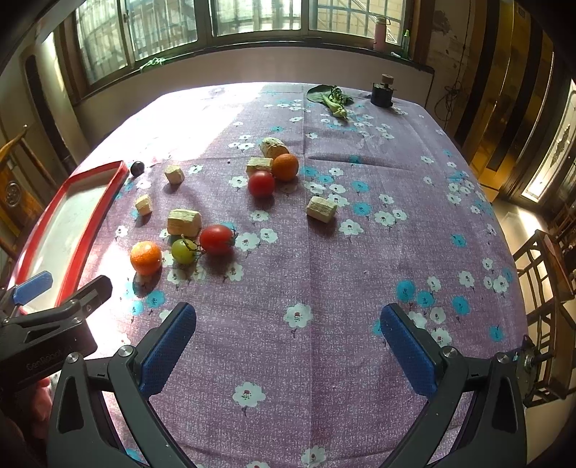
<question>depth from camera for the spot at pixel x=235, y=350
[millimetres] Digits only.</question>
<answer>166</answer>
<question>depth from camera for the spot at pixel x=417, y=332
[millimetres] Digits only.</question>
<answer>76</answer>
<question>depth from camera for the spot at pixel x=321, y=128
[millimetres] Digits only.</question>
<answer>367</answer>
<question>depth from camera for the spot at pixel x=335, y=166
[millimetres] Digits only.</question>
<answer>305</answer>
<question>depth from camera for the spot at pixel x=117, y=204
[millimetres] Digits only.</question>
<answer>273</answer>
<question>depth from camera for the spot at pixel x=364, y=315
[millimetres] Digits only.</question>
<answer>182</answer>
